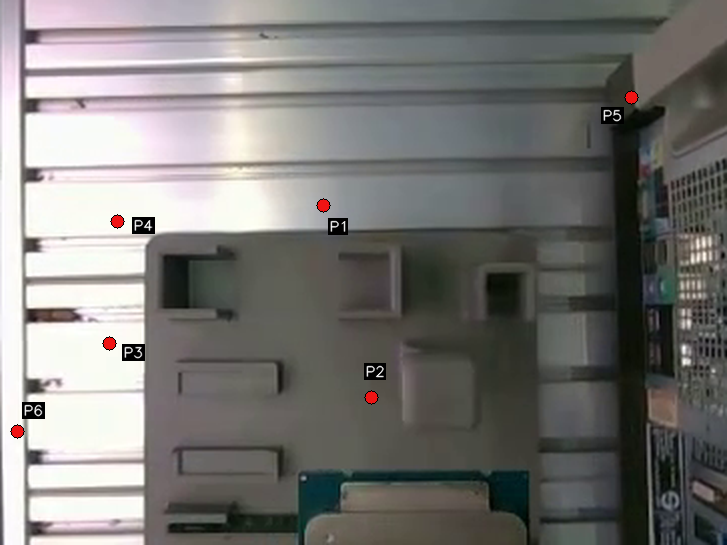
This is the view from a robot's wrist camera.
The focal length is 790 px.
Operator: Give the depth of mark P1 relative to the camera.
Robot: The picture puts mark P1 at a depth of 0.448 m.
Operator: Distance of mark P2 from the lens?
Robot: From where the picture was taken, mark P2 is about 0.437 m away.
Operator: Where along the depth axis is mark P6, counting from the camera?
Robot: From the lens, mark P6 is about 0.442 m away.
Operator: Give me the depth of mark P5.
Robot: Looking through the camera, mark P5 is about 0.402 m away.
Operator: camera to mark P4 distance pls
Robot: The camera sees mark P4 at a depth of 0.448 m.
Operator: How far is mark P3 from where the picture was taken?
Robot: The depth at mark P3 is 0.445 m.
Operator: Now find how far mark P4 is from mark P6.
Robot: Mark P6 and mark P4 are 0.130 m apart.
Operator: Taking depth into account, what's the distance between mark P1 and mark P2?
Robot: Measured in 3D, the distance from mark P1 to mark P2 is 0.111 m.
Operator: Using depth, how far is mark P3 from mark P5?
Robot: Mark P3 and mark P5 sit about 0.310 m from each other.
